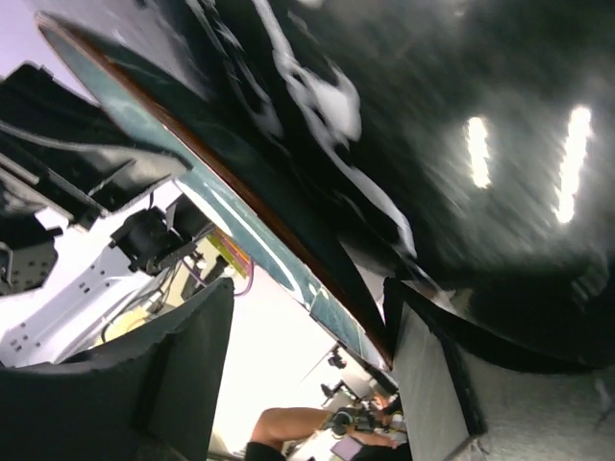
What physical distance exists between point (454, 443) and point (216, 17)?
0.355 ft

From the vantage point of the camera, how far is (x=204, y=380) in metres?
0.110

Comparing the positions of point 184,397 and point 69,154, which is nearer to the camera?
point 184,397

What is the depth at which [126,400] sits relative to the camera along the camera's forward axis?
0.064 meters

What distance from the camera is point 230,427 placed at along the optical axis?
2.194 metres

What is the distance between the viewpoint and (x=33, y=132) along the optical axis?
227mm

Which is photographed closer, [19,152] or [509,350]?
[509,350]

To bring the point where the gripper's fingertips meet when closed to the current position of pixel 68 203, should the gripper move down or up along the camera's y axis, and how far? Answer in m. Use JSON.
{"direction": "up", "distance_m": 0.041}

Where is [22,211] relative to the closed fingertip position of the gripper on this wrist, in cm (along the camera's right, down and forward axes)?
(-22.9, -3.8, 14.7)

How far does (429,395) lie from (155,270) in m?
0.510

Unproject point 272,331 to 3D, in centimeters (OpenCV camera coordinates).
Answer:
(-22.8, 57.1, 221.0)

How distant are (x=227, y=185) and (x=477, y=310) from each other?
0.254 ft

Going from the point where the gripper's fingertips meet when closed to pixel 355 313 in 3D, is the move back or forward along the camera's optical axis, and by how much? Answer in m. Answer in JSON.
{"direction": "back", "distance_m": 0.029}

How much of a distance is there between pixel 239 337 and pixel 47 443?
7.134ft

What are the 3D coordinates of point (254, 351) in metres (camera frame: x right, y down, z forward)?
(-0.332, 0.677, 2.183)

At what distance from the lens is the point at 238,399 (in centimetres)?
219.6

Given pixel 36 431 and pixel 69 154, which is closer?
pixel 36 431

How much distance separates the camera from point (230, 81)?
0.116m

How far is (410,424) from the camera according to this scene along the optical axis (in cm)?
11.1

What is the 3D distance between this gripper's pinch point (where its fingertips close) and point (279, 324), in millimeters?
2139

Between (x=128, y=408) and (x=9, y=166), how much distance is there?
23.9cm

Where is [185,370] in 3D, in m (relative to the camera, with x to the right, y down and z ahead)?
(-0.031, 0.034, 0.094)

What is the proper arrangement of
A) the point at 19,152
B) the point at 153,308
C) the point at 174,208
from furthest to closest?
the point at 153,308
the point at 174,208
the point at 19,152

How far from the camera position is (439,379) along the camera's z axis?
0.086m

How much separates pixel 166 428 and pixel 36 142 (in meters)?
0.224

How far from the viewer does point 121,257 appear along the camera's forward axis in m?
0.517

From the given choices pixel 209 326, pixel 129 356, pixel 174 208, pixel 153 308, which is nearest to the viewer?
pixel 129 356
